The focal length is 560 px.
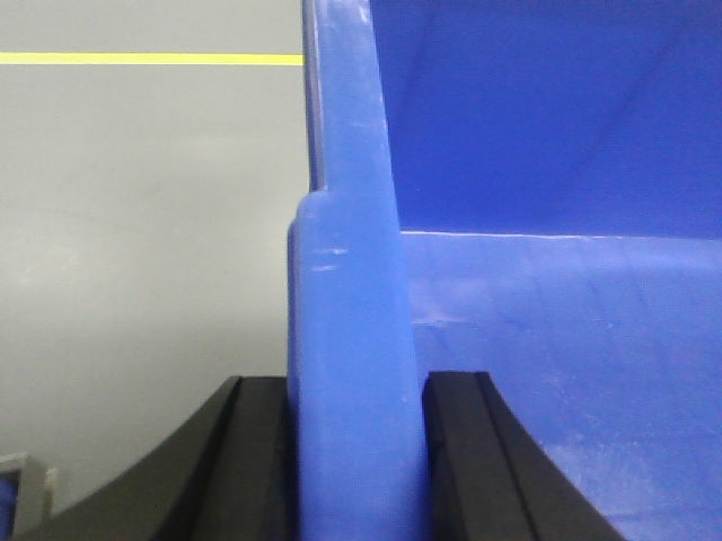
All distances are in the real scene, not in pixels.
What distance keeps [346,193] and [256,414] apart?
0.04 m

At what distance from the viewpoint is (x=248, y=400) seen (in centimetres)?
9.8

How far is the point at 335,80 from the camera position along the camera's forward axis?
0.12 metres

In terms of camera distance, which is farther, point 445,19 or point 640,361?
point 640,361

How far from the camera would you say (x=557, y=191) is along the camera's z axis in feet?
0.98

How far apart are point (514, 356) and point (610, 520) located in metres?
0.09

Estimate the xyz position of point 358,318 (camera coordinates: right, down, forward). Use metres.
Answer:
(0.002, 0.012, 0.094)

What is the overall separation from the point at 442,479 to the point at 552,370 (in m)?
0.24

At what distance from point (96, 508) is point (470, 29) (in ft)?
0.69

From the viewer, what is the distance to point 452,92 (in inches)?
9.72

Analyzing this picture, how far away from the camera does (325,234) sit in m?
0.10

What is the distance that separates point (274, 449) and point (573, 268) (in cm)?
28.5

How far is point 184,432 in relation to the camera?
89 mm

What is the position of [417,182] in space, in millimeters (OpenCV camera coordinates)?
(38, -35, 298)

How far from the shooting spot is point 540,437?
0.28 metres

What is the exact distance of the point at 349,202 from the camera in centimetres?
10.7

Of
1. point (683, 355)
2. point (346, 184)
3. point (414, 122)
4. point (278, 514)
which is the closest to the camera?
point (278, 514)

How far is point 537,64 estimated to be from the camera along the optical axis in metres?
0.24

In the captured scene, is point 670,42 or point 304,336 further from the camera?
point 670,42

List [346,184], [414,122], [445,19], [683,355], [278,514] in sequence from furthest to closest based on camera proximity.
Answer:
[683,355] → [414,122] → [445,19] → [346,184] → [278,514]

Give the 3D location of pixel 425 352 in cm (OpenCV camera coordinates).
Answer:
(4.3, 5.7, 30.4)

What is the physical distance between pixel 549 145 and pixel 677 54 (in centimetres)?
6.3

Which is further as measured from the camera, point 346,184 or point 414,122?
point 414,122
